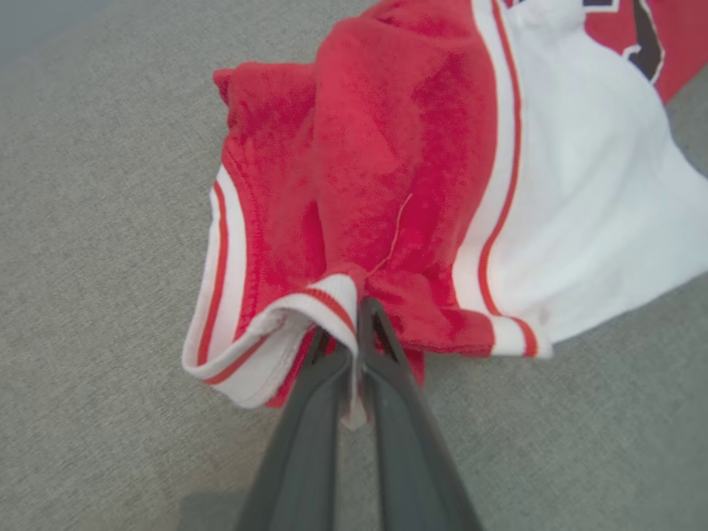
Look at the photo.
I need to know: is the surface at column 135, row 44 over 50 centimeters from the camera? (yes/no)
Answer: No
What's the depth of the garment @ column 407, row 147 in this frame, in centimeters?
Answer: Estimated at 13.3 centimeters.
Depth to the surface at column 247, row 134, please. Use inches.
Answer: Roughly 6.5 inches.
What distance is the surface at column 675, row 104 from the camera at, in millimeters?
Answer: Estimated at 191 millimeters.
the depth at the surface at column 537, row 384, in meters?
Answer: Close to 0.150 meters.
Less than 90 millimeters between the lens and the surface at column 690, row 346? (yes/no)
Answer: No
